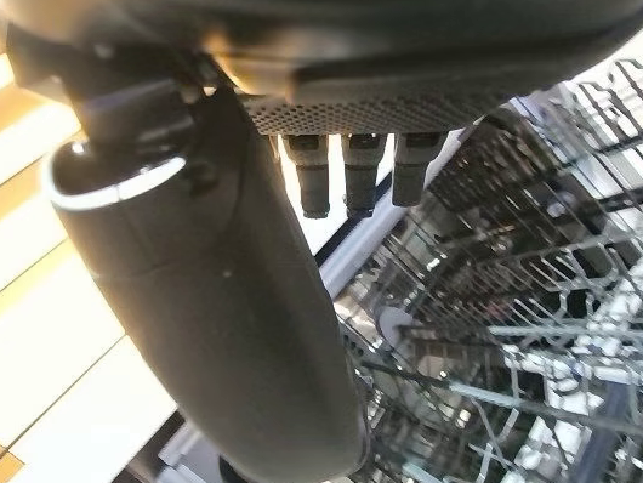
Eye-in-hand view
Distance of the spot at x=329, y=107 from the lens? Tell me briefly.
The distance between the lens and the spot at x=329, y=107 is 7.1 centimeters.
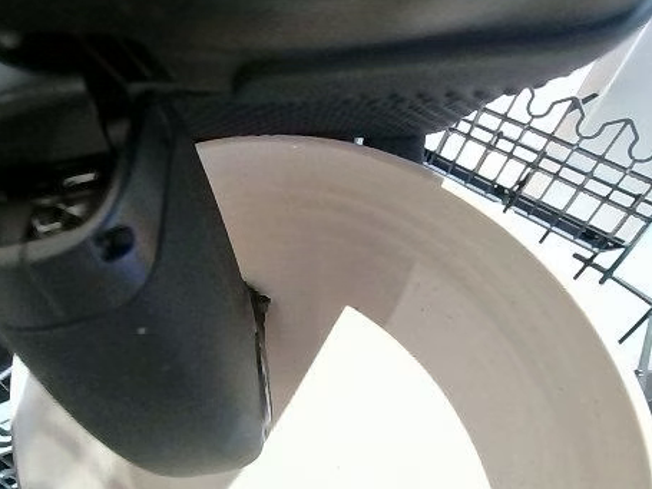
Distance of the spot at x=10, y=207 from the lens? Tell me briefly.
The distance between the lens and the spot at x=10, y=207 is 4.7 centimeters.
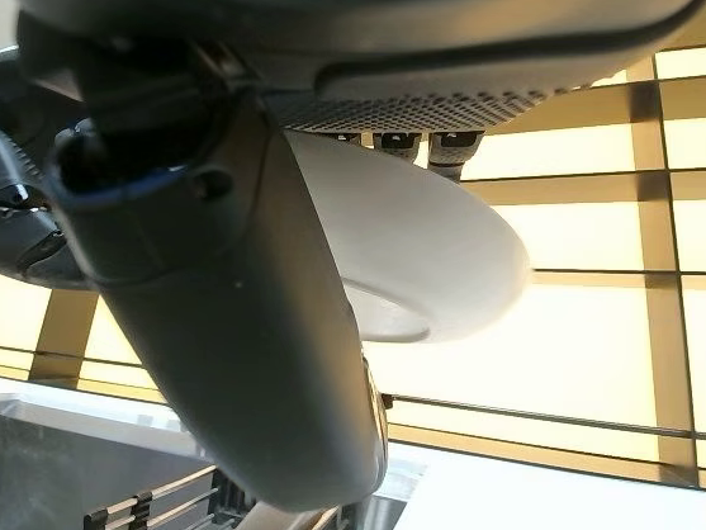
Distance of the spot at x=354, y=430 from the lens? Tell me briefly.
The distance between the lens and the spot at x=354, y=430 is 7.9 centimeters.
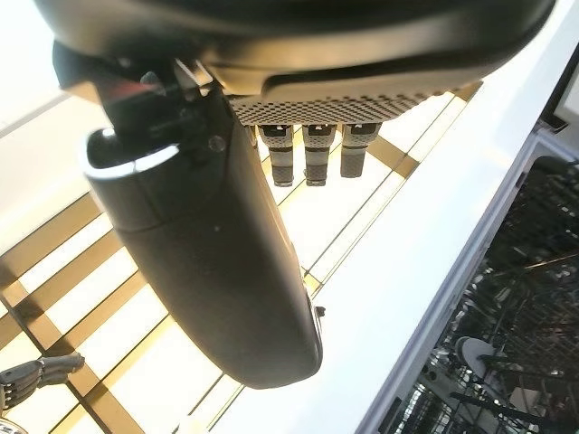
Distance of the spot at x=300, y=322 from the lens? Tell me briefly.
The distance between the lens and the spot at x=300, y=322 is 8.4 centimeters.
